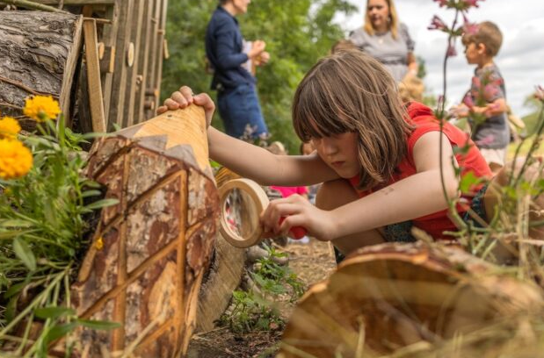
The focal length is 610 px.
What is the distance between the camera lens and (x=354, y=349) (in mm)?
1225

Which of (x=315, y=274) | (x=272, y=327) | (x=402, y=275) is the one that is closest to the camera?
(x=402, y=275)

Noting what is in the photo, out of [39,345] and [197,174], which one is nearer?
[39,345]

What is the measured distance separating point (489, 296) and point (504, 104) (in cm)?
380

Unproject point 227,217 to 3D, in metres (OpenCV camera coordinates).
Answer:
(-0.16, 0.14, 2.24)

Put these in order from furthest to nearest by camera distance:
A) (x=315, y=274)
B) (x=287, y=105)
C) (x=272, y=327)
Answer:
(x=287, y=105)
(x=315, y=274)
(x=272, y=327)

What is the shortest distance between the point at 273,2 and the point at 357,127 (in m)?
8.13

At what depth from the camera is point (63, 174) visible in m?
1.39

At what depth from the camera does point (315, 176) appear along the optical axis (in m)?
2.34

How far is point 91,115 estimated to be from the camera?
10.2 ft

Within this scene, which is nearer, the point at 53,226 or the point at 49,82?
the point at 53,226

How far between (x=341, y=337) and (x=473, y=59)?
4135mm

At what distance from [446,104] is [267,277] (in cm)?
142

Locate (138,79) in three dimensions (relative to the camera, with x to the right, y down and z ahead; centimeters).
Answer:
(-113, -85, 518)

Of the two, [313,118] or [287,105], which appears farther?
[287,105]

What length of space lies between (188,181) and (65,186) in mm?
287

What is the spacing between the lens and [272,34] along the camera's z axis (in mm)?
9391

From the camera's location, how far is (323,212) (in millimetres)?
1701

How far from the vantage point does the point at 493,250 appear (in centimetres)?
144

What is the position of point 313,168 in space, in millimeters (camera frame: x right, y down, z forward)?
(156, -42, 2320)

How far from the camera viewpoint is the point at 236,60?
550 centimetres

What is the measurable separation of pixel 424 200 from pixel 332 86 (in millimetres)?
525

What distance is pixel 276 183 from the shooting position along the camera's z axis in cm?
233
